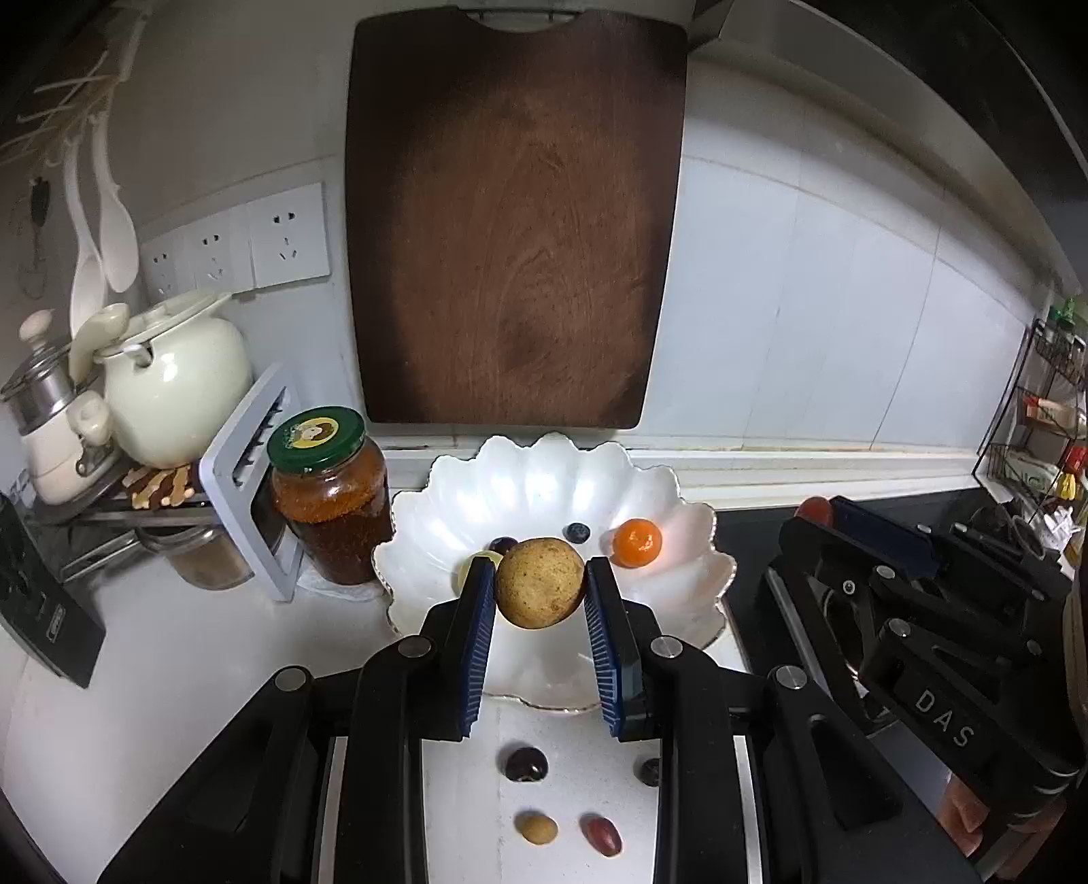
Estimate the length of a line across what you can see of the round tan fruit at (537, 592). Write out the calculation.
Real size ≈ 2.6 cm
Edge pixels: (537, 538), (538, 630)
Apparent size = √((538 − 537)² + (630 − 538)²) = 92 px
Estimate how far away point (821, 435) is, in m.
0.46
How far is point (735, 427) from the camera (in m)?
0.45
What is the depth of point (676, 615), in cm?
31.1
